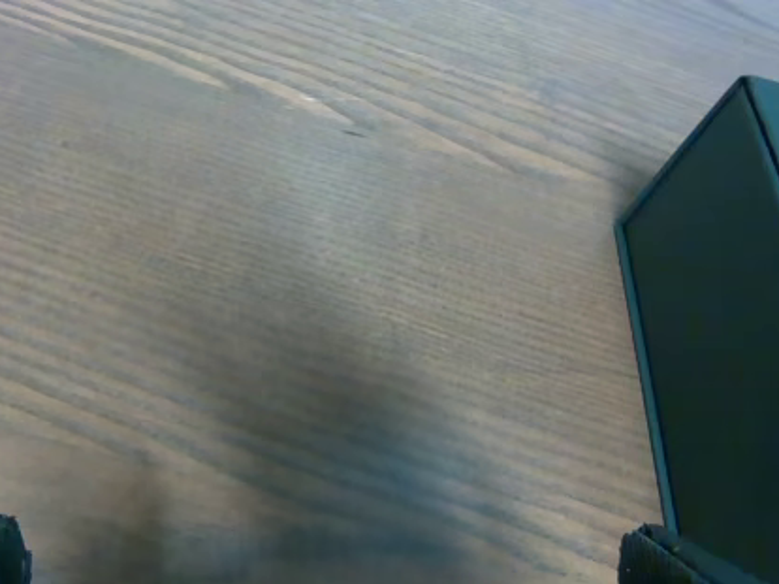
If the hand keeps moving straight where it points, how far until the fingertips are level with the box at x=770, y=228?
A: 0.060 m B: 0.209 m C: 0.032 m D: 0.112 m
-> D
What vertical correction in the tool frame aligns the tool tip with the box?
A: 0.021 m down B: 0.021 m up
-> B
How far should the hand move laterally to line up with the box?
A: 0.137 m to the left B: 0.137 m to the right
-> B
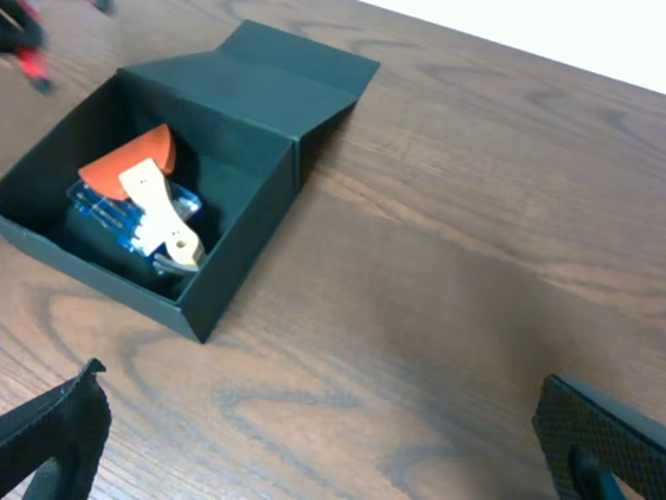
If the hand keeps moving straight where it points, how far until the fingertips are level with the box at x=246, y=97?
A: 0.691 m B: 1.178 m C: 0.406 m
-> C
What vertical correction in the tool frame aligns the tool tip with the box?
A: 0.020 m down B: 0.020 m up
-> B
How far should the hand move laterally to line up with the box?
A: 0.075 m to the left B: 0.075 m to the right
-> A
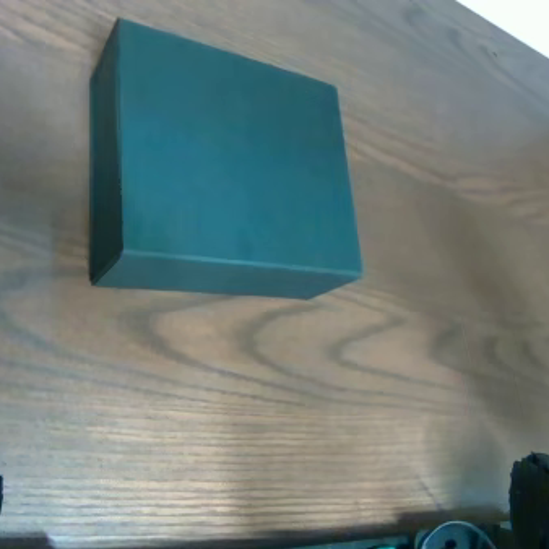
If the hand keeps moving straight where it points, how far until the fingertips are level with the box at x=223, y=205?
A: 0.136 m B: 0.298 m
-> B
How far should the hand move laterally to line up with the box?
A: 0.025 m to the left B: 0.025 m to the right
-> A
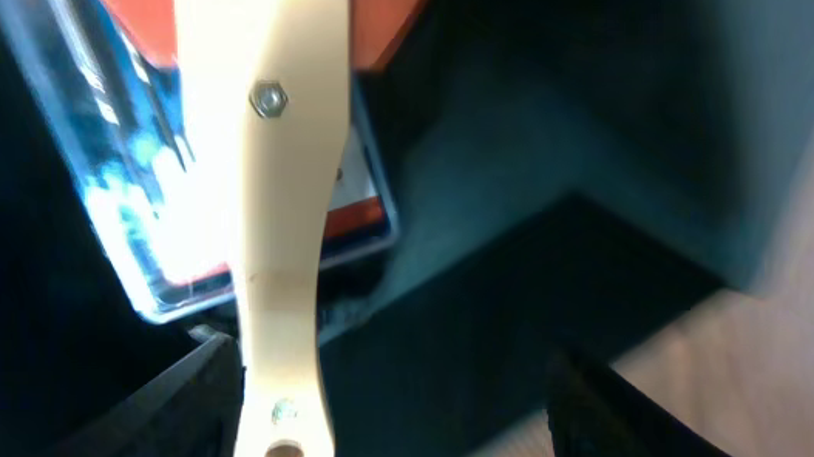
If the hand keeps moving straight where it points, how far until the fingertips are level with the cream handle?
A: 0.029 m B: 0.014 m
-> A
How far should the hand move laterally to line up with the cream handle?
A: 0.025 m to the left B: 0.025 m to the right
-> A
